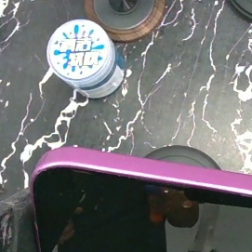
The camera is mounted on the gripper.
1. Which of these two is further from the camera: pixel column 37, row 81, the small tin at column 82, row 56?
Pixel column 37, row 81
2. Which of these two is further from the camera: pixel column 69, row 106, pixel column 60, row 219?
Pixel column 69, row 106
3. Which of these two is further from the camera: pixel column 129, row 217, pixel column 83, row 144?
Pixel column 83, row 144
4. If I'm looking through this camera, how far away is pixel column 187, row 37? In mm, please.
457 millimeters
5. how far away is pixel column 94, row 86 from the camera in this shot
In mm, please.
417 millimeters
